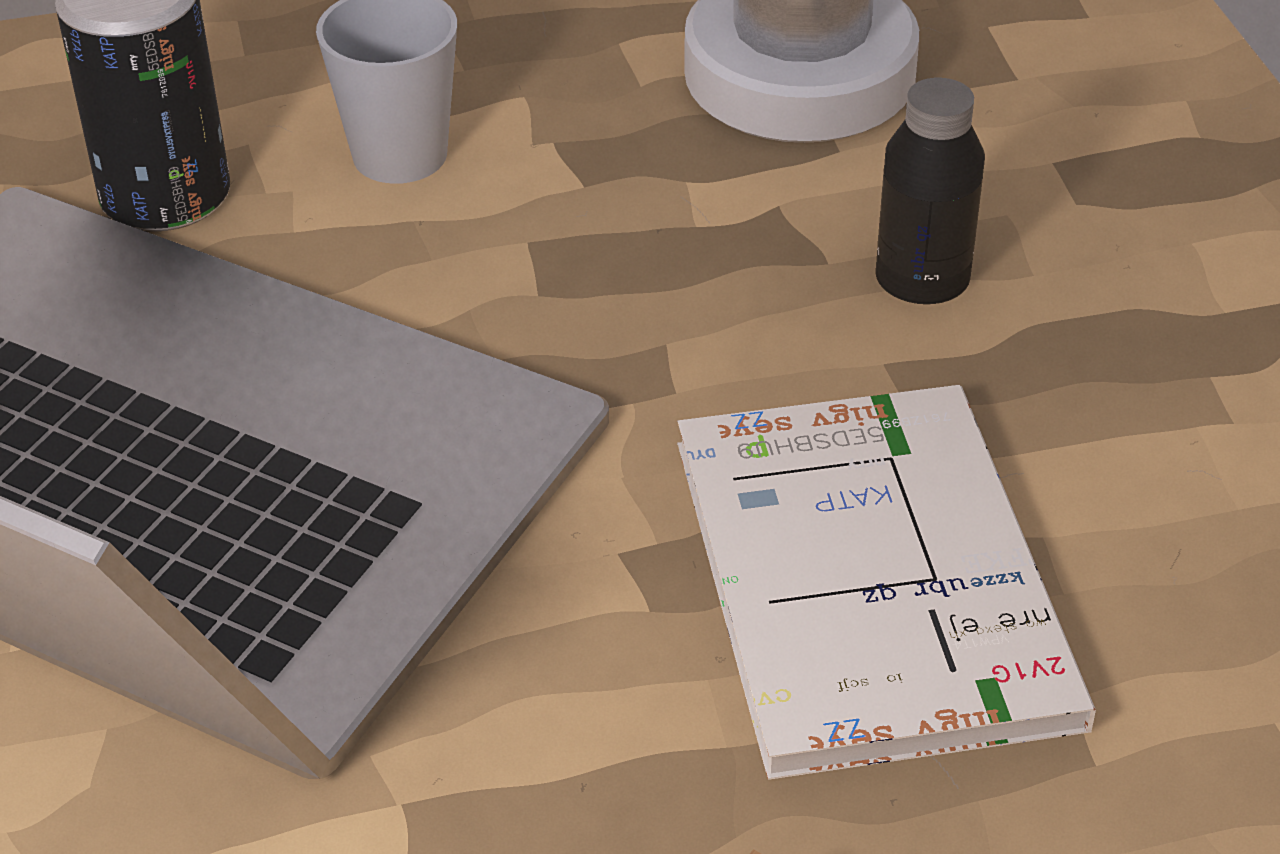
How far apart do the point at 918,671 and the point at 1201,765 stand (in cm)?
11.4

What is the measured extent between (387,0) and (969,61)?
0.318 m

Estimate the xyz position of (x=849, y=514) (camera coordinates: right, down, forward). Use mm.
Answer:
(88, 37, 939)

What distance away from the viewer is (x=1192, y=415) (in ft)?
3.288

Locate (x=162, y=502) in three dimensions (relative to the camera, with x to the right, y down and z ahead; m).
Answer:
(-0.204, 0.032, 0.950)

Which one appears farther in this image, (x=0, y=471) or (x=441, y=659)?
(x=0, y=471)

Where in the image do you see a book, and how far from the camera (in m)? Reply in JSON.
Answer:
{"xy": [877, 583], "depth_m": 0.910}

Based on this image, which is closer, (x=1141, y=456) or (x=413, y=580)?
(x=413, y=580)

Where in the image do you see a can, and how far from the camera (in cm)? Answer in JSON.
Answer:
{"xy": [147, 109], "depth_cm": 105.1}

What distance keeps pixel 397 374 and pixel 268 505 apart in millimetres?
97

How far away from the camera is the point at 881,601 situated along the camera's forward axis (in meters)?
0.903

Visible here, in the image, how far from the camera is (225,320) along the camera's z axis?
103.7 centimetres

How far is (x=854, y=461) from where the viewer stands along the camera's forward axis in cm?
96.2

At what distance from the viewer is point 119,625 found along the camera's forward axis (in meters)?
0.744

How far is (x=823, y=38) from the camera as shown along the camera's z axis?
113.7 cm

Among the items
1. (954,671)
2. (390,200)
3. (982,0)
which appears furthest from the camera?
(982,0)

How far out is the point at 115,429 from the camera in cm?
98.3

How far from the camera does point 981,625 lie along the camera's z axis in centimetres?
89.3

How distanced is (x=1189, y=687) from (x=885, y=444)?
0.169 meters
